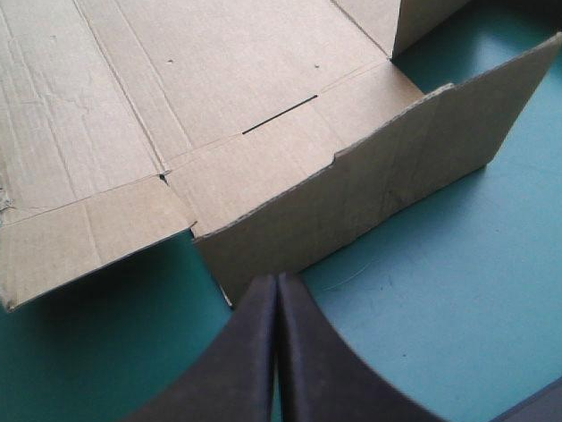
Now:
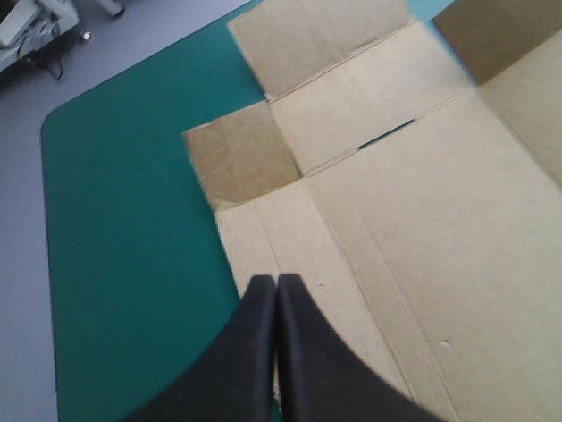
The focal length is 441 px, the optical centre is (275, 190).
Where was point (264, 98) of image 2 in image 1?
out of view
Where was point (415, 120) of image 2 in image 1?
out of view
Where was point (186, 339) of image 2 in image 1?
out of view
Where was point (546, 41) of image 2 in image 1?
out of view
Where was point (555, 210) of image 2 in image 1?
out of view
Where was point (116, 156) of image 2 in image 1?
out of view
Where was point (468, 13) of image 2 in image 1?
out of view
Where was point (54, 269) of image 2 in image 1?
out of view
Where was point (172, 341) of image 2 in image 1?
out of view
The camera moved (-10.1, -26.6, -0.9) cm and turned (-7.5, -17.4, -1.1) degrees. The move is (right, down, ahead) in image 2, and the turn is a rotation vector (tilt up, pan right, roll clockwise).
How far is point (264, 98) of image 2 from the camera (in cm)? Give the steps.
Same point in image 1: out of view, so can't triangulate
Depth ~ 48.8 cm
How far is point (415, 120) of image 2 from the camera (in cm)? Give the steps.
Same point in image 1: out of view, so can't triangulate
Depth ~ 41.0 cm
